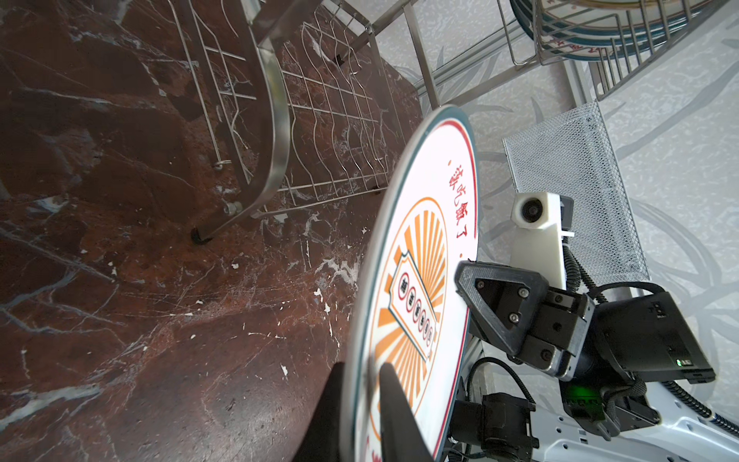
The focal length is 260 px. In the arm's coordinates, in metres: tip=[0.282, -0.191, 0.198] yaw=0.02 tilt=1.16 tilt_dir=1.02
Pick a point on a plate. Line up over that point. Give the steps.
Plate: pixel (420, 260)
Spot straight below the gripper: (174, 366)
Gap right in the picture ≈ 0.030 m
Gap up in the picture ≈ 0.047 m
Picture right, in the arm's axes = (cos(yaw), sin(yaw)) = (cos(0.02), sin(0.02)) = (1.000, 0.020)
Picture up, in the arm's axes = (-sin(yaw), cos(yaw)) = (-0.020, 1.000)
Move = gap right × picture right + gap up × picture up = 0.030 × (1.000, 0.020) + 0.047 × (-0.020, 1.000) = (0.029, 0.048) m
New position = tip + move = (0.282, -0.191) + (0.029, 0.048) = (0.311, -0.143) m
Length of the move = √(0.029² + 0.048²) = 0.056 m
Lined up before moving (within 0.02 m)? 0.056 ≥ 0.02, so no
